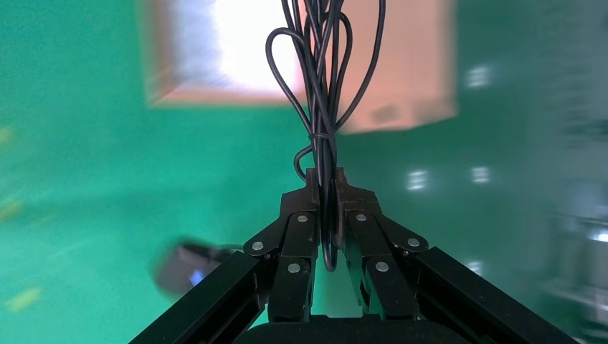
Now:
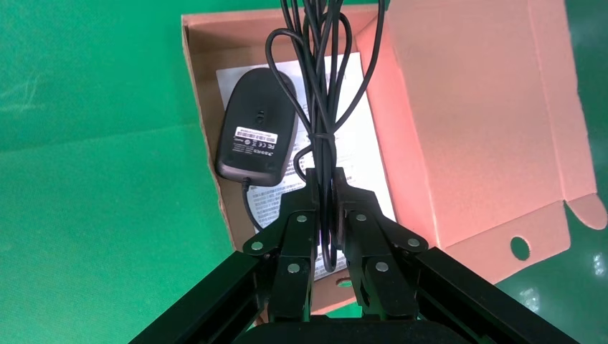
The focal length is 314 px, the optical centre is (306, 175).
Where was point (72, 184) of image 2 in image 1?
out of view
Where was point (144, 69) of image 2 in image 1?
out of view
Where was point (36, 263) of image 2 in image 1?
out of view
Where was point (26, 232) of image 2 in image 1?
out of view
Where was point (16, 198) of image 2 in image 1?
out of view
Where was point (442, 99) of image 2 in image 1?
out of view
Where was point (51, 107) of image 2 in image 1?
out of view
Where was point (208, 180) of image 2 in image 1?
out of view
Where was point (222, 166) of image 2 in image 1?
out of view
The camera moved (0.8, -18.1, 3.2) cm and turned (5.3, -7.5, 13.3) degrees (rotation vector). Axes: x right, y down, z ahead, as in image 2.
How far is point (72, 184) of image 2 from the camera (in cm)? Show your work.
In image 1: out of view, so can't triangulate
Depth ≈ 23.9 cm
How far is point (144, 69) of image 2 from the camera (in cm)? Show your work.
In image 1: out of view, so can't triangulate
Depth ≈ 26.1 cm
